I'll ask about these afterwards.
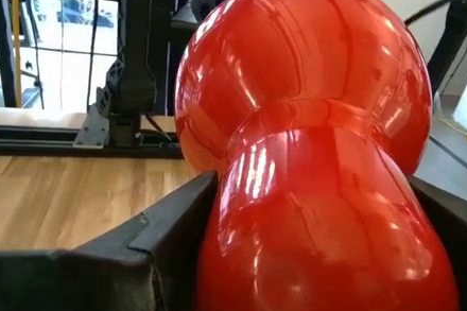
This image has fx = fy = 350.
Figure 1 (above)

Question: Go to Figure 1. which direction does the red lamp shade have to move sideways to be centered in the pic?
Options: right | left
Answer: left

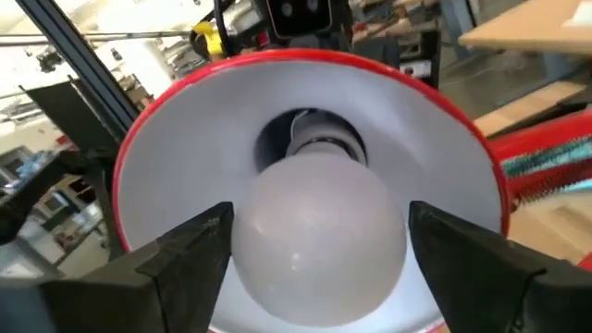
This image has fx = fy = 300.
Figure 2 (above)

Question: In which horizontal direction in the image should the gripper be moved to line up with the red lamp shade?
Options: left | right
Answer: left

